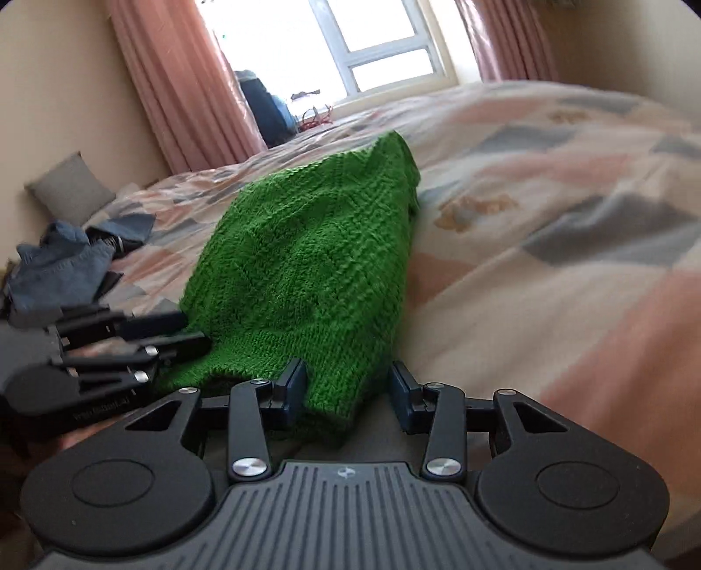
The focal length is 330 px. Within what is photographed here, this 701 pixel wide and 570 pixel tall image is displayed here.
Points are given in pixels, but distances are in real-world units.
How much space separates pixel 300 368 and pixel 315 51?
9.744 ft

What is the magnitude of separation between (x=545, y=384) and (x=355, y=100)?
9.310 ft

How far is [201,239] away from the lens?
24.66 inches

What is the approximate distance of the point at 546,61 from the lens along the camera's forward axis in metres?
1.320

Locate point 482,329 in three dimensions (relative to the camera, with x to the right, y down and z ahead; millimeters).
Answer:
(72, 17, 164)

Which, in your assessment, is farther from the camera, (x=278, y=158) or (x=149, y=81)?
(x=149, y=81)

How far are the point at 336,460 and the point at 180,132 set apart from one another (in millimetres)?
2441

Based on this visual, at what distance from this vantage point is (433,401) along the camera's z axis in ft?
0.320

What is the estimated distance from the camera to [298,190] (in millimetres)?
266

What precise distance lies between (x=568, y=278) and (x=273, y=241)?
200 mm

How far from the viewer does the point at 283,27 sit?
79.94 inches

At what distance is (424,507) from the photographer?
46 millimetres

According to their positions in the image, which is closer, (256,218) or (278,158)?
(256,218)

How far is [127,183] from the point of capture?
5.530ft

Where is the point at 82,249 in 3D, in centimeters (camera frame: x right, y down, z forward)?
(-72.1, -12.8, 65.8)

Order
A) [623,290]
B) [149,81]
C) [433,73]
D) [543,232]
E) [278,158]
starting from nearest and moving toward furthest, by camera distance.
1. [623,290]
2. [543,232]
3. [278,158]
4. [149,81]
5. [433,73]

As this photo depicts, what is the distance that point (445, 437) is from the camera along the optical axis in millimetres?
69
